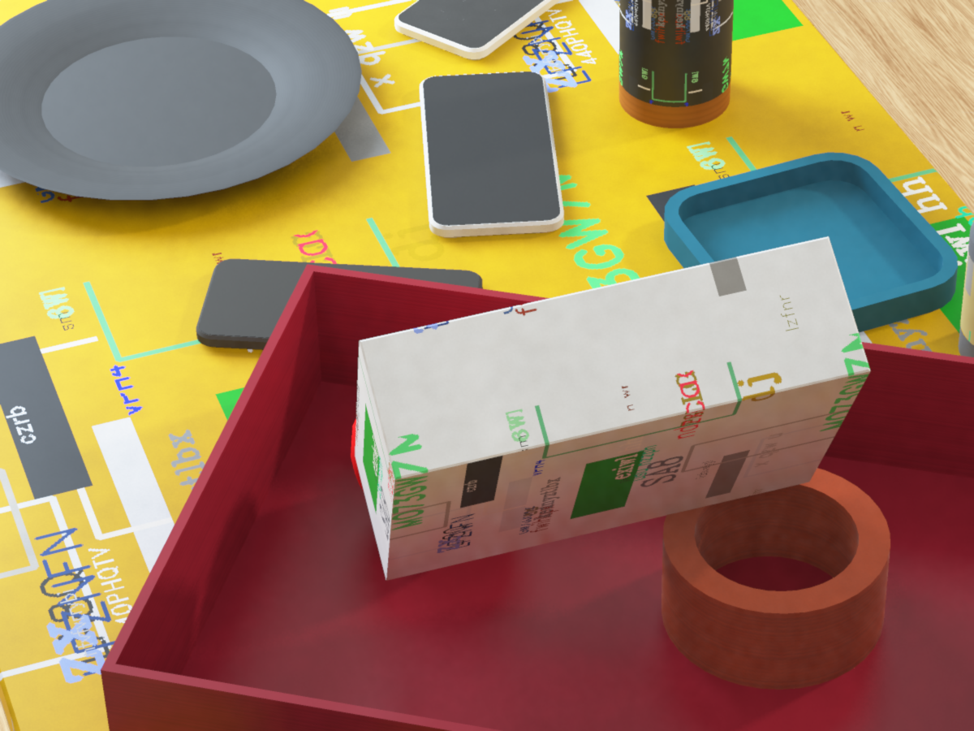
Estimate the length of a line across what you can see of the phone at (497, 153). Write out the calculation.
Actual span ~ 7.5 cm
Opposite edges: (424, 159), (554, 149)
Apparent span = sqrt((554 - 424)**2 + (159 - 149)**2) = 130 px
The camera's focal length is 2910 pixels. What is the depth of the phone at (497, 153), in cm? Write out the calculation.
Distance from the camera = focal length * actual span / apparent span = 2910 * 7.5 / 130 = 167.9 cm
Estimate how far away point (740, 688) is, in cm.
133.9
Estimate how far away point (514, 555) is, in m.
1.41
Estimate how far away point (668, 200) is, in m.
1.65
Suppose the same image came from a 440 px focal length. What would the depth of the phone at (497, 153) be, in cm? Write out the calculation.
Distance from the camera = focal length * actual span / apparent span = 440 * 7.5 / 130 = 25.4 cm
